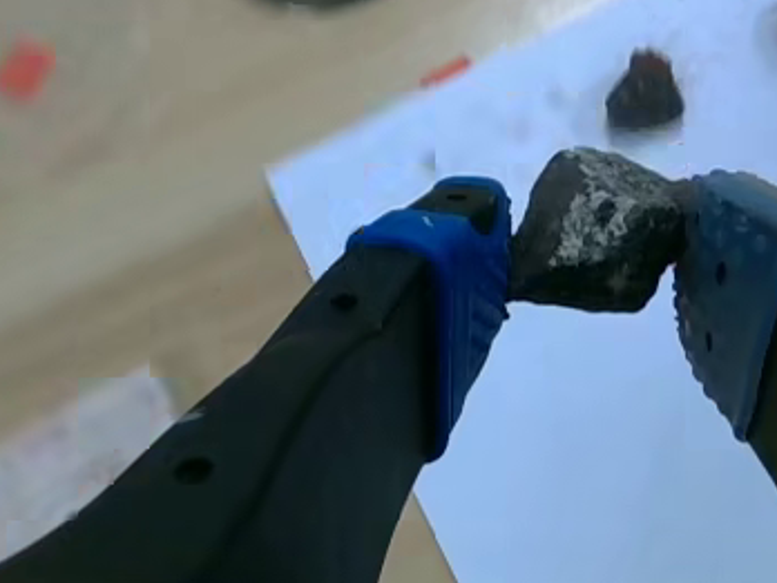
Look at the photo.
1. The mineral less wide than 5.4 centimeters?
Yes
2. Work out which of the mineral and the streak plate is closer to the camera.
The mineral
